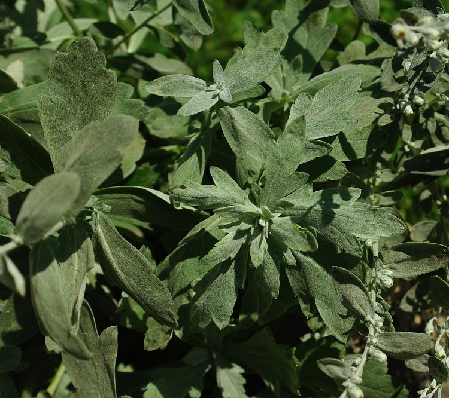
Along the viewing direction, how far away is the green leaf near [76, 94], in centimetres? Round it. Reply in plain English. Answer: The green leaf near [76, 94] appears at a camera distance of 36 centimetres.
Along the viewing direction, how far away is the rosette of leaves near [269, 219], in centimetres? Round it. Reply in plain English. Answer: The rosette of leaves near [269, 219] appears at a camera distance of 35 centimetres.
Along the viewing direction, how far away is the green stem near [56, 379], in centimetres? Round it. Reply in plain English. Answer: The green stem near [56, 379] appears at a camera distance of 45 centimetres.
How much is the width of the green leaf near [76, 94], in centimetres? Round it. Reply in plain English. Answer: The green leaf near [76, 94] measures 3 centimetres across.
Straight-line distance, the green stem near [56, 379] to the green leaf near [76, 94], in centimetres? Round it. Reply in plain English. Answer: distance from the green stem near [56, 379] to the green leaf near [76, 94] is roughly 18 centimetres
